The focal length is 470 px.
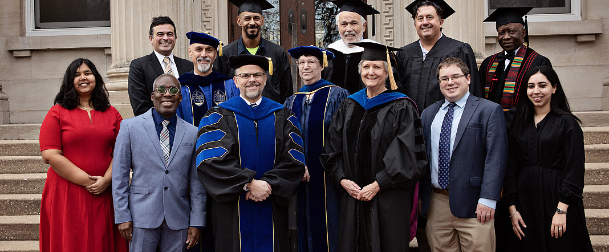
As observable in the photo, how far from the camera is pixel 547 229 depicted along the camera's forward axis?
301 cm

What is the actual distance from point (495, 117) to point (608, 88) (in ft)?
16.3

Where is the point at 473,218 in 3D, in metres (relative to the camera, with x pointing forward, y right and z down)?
(3.08, 1.12, 0.61)

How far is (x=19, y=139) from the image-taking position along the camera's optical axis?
20.2ft

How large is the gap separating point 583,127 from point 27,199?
638cm

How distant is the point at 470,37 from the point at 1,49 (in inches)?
275

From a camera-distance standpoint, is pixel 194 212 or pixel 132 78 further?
pixel 132 78

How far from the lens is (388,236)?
3.11 metres

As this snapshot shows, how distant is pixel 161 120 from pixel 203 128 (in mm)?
324

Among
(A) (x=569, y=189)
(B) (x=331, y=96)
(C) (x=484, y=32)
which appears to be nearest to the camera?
(A) (x=569, y=189)

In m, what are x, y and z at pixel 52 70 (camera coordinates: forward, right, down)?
(7.40, -3.94, -0.87)

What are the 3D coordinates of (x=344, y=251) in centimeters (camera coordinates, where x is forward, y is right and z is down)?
(319, 27, 86)

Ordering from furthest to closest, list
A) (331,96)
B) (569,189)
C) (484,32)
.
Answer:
1. (484,32)
2. (331,96)
3. (569,189)

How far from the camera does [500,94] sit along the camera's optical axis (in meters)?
3.90

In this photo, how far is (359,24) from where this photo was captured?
429 cm

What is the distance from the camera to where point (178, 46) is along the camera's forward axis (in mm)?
6522

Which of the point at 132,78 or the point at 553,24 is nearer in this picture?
the point at 132,78

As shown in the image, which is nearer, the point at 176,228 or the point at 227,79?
the point at 176,228

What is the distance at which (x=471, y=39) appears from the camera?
5688 mm

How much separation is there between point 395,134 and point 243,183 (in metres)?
1.07

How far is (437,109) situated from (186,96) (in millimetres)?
1963

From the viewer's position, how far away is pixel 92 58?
7.30m

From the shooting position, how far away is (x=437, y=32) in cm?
398
